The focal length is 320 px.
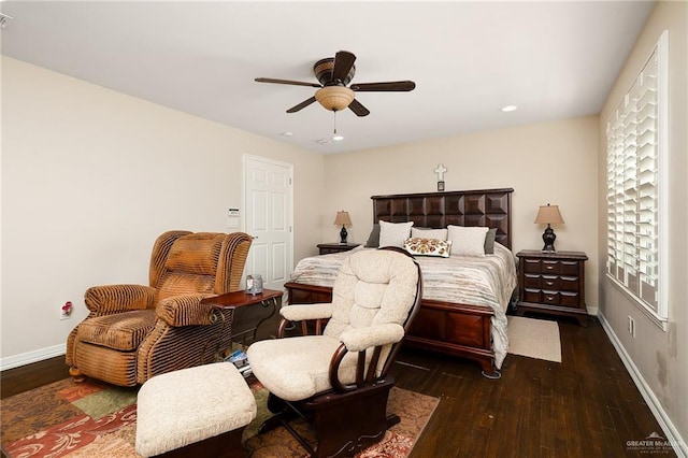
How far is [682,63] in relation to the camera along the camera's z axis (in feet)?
5.44

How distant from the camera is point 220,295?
2520 mm

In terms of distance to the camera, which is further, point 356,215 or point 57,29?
point 356,215

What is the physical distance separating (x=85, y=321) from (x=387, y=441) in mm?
2283

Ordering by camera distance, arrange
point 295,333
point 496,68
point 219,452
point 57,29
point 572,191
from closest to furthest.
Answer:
point 219,452
point 57,29
point 496,68
point 295,333
point 572,191

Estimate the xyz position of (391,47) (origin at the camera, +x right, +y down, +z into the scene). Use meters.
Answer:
(0.36, -1.37, 2.45)

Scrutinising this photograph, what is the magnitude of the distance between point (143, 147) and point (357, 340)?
3.31 meters

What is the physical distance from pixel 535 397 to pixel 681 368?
0.81m

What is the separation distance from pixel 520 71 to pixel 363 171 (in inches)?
126

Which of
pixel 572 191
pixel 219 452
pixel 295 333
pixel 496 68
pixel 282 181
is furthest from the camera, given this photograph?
pixel 282 181

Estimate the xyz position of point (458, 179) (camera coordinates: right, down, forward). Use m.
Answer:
(1.73, -0.76, 4.90)

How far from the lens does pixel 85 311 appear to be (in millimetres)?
3088

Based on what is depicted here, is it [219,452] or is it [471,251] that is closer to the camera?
[219,452]

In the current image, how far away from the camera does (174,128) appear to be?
380cm

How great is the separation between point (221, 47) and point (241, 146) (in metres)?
2.20

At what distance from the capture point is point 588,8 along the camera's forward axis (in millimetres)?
1999

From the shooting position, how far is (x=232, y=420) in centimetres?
134

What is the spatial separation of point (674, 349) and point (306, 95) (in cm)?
337

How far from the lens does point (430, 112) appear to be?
12.7 ft

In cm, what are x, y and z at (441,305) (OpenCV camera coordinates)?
(81, 64, 271)

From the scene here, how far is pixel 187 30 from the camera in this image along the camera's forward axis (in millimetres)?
2256

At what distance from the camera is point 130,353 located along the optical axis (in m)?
2.16

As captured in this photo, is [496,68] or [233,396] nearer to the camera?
[233,396]
